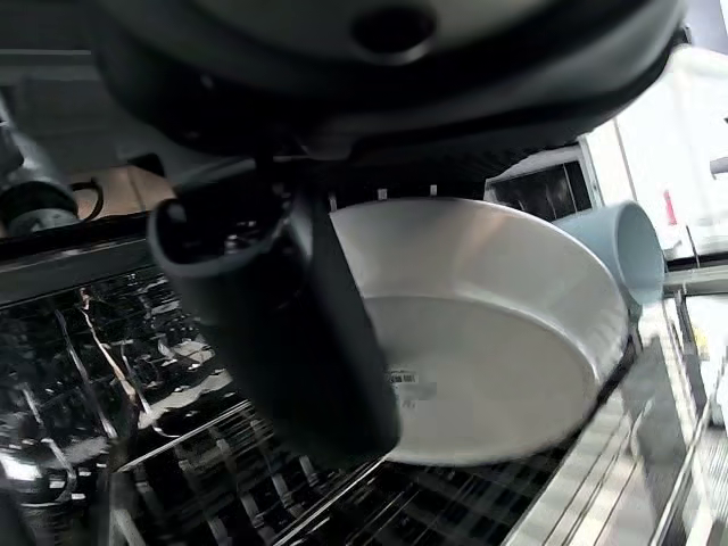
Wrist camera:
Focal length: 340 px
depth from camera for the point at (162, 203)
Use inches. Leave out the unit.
2.6

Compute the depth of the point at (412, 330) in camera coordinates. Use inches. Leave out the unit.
3.6

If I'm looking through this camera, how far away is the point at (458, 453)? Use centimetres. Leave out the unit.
14.0

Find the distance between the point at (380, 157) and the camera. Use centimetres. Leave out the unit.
5.9

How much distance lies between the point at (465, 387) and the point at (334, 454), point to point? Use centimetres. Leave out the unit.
4.5

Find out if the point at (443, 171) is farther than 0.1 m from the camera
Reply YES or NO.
NO

